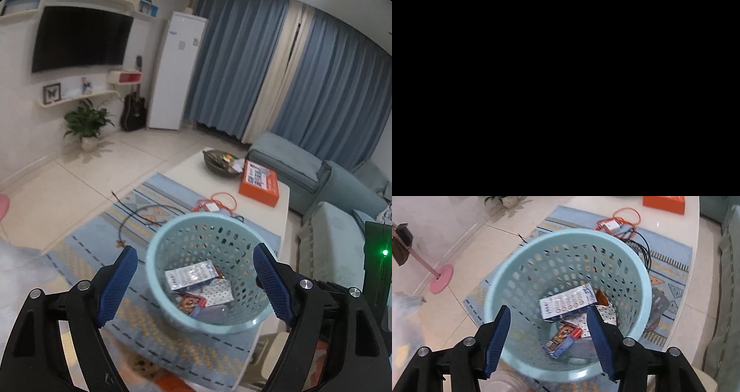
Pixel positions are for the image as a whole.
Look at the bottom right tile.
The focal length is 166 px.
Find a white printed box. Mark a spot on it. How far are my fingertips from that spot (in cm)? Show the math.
Where the fingertips would meet: at (551, 315), depth ≈ 12.9 cm
White printed box: at (566, 305), depth ≈ 37.5 cm
Forward = object depth − fingertip depth = 37.5 − 12.9 = 24.6 cm
Right of the fingertips ≈ 3.7 cm
Down from the fingertips ≈ 4.5 cm
Straight-line distance = √(forward² + right² + down²) = √(24.6² + 3.7² + 4.5²) = 25.3 cm
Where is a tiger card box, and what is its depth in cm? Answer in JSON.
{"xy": [562, 338], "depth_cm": 35.7}
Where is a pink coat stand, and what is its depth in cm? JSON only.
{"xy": [441, 279], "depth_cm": 146.0}
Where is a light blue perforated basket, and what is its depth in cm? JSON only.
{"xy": [496, 288], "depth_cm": 29.3}
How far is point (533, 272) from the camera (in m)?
0.366
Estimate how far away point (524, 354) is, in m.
0.248
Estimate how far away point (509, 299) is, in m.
0.317
